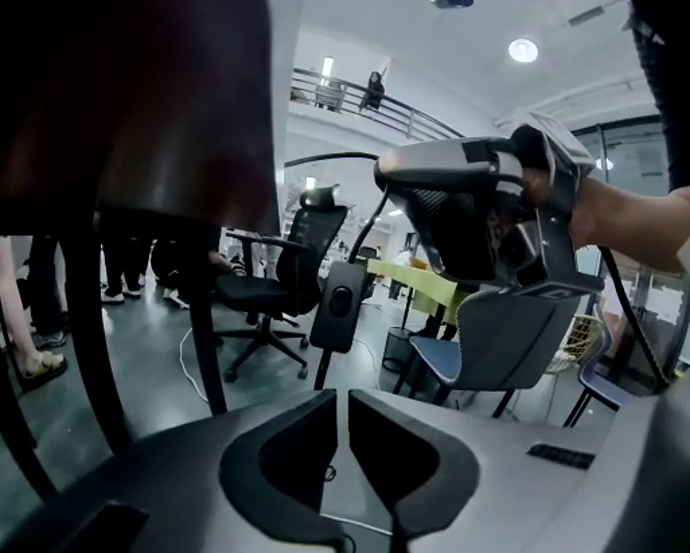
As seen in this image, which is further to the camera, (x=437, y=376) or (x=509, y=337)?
(x=437, y=376)

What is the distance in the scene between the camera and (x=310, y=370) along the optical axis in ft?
3.763

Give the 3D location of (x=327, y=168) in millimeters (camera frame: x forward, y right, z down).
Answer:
(3931, -352, -2201)

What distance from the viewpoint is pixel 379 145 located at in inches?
113.43

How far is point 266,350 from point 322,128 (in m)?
3.022

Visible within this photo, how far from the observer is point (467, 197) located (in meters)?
0.145

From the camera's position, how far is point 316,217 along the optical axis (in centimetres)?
129.6

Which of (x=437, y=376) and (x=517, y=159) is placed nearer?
(x=517, y=159)

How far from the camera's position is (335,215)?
1.196m

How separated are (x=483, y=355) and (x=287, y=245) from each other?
0.815m

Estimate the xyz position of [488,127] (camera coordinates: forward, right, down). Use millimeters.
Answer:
(3563, 3257, -3482)

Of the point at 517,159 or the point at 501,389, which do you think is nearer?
the point at 517,159

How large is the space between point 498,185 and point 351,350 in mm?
1577

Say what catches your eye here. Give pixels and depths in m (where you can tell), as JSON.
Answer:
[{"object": "blue-grey chair", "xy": [506, 338], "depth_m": 0.459}, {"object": "dark blurred mass", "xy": [117, 84]}]

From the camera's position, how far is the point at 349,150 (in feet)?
9.470

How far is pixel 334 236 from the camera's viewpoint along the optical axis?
116.5 centimetres

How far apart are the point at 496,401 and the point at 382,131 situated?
3526mm

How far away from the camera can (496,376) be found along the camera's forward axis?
0.489 m
